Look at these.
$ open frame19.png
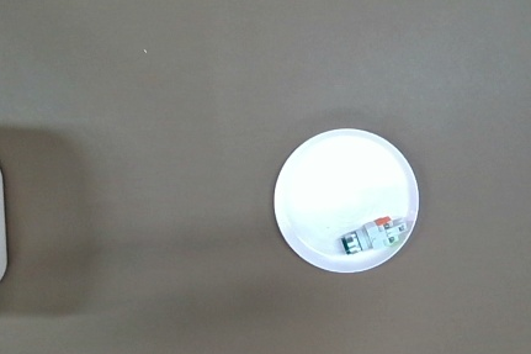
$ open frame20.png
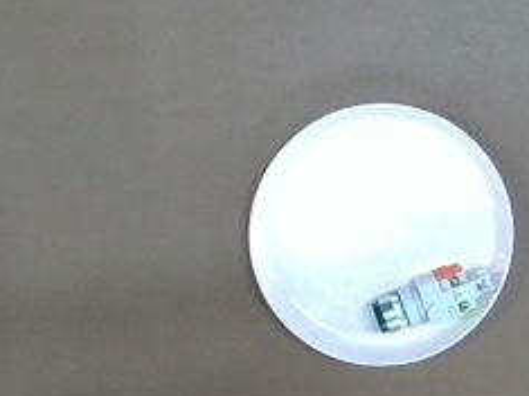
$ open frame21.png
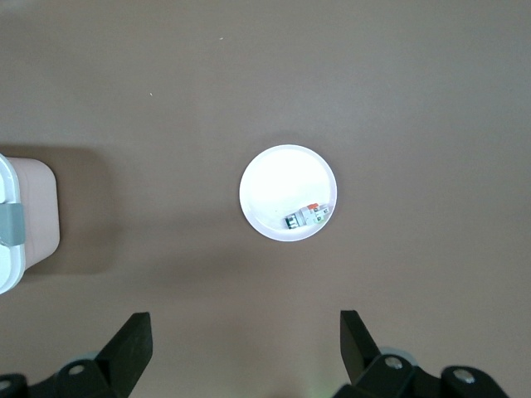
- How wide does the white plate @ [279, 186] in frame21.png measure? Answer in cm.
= 18.5
